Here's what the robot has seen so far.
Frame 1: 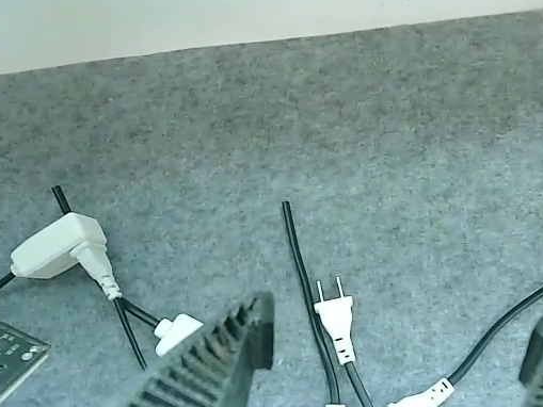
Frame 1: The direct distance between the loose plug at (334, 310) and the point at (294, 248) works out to 0.050 m.
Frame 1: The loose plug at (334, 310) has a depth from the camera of 0.284 m.
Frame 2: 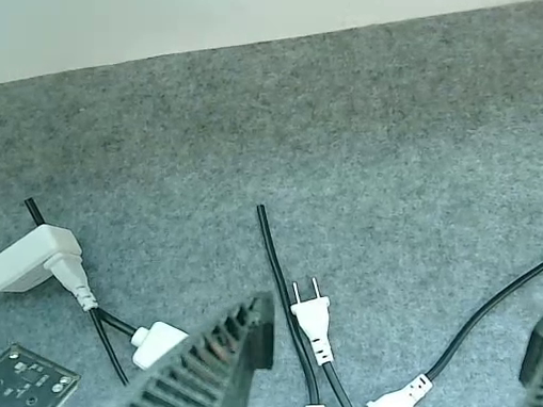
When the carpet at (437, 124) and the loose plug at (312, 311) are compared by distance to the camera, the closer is the loose plug.
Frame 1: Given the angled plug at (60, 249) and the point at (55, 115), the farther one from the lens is the point at (55, 115).
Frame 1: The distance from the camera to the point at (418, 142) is 0.331 m.
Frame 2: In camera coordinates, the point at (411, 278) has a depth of 0.298 m.
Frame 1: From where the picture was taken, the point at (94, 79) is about 0.393 m away.
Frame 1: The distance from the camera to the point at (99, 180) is 0.359 m.
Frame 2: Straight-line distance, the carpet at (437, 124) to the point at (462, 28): 0.085 m.
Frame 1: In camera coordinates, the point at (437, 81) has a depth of 0.346 m.
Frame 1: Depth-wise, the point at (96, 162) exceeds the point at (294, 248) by 0.052 m.
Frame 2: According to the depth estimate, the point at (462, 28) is 0.360 m from the camera.
